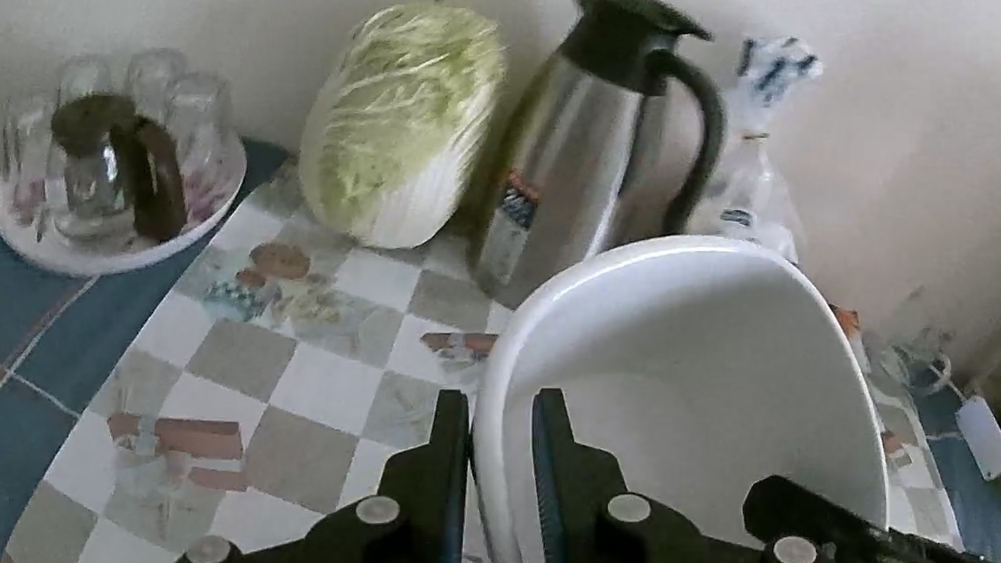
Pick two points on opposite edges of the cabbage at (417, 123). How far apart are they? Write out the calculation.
Actual span ≈ 12.4 cm
Edges: (324, 89), (474, 145)
Span in pixels = sqrt((474 - 324)^2 + (145 - 89)^2) = 160 px
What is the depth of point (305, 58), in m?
0.501
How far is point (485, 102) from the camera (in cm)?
40.1
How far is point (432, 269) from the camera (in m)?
0.490
